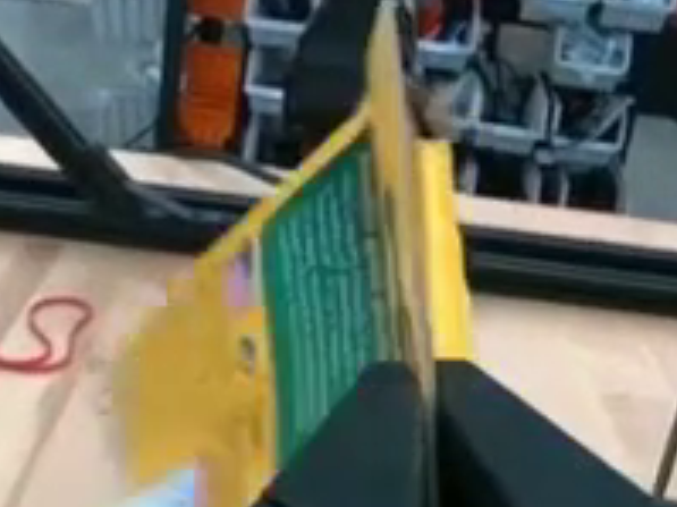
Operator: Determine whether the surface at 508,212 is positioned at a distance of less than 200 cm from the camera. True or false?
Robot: true
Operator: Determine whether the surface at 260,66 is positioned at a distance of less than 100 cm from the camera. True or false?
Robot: false
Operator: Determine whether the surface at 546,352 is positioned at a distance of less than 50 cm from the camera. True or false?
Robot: false
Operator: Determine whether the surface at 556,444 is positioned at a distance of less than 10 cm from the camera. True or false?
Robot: true
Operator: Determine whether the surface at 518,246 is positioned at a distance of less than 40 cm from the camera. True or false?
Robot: false
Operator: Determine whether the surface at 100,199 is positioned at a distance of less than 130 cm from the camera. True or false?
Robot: true
